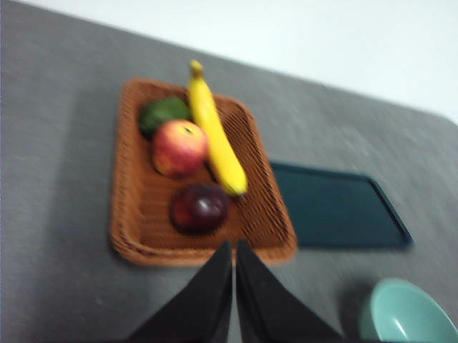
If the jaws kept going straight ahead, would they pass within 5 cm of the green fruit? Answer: nope
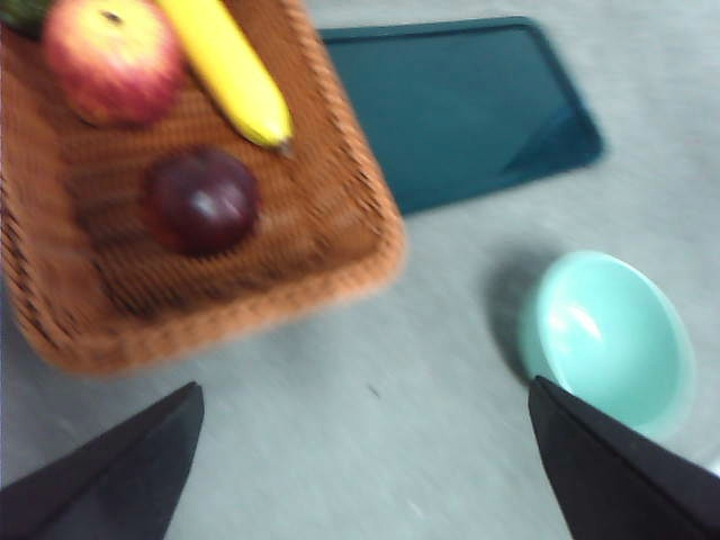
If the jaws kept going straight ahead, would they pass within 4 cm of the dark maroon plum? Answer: nope
